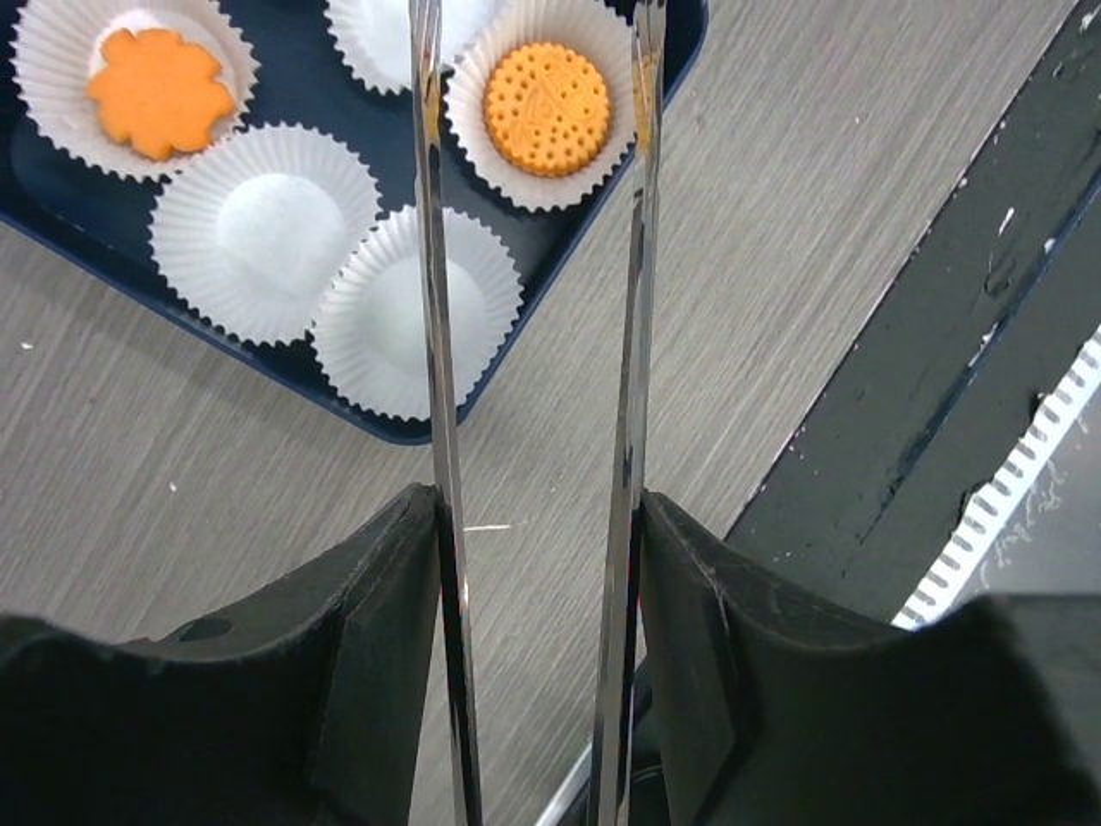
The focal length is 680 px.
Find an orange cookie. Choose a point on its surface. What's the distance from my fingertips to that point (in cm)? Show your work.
Where the fingertips would meet: pixel (536, 499), depth: about 14.9 cm
Orange cookie: pixel (547, 104), depth: about 25.4 cm
Ahead = object depth - fingertip depth = 25.4 - 14.9 = 10.5 cm
Right of the fingertips: about 0.2 cm
Down from the fingertips: about -13.6 cm
Straight-line distance = sqrt(ahead^2 + right^2 + down^2) = sqrt(10.5^2 + 0.2^2 + (-13.6)^2) = 17.2 cm
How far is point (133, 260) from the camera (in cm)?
24.7
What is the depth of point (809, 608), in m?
0.081
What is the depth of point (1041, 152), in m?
0.309
